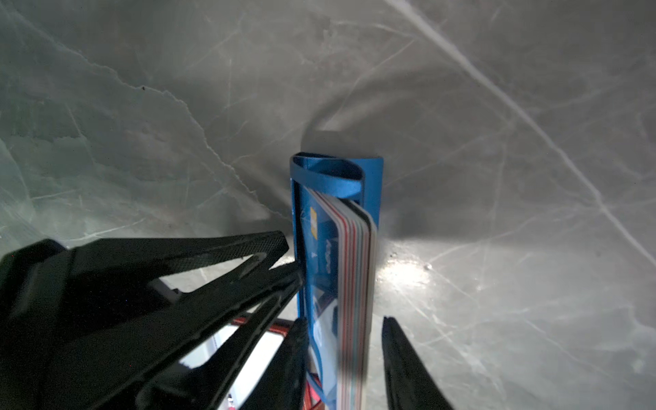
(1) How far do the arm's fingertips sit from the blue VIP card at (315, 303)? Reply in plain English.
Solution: Distance from the fingertips to the blue VIP card at (315, 303): 20 millimeters.
